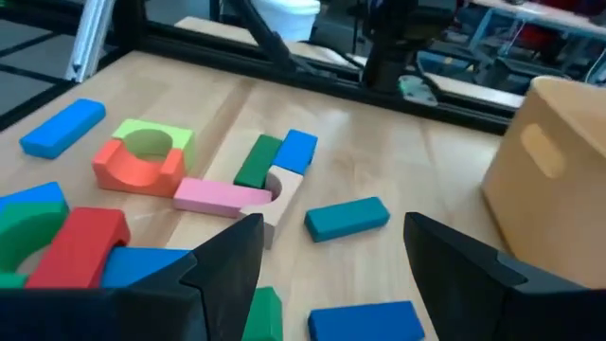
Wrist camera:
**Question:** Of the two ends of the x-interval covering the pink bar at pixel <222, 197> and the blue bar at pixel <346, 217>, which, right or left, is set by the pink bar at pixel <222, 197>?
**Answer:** left

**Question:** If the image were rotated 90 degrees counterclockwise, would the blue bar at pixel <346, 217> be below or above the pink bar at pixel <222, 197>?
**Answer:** above

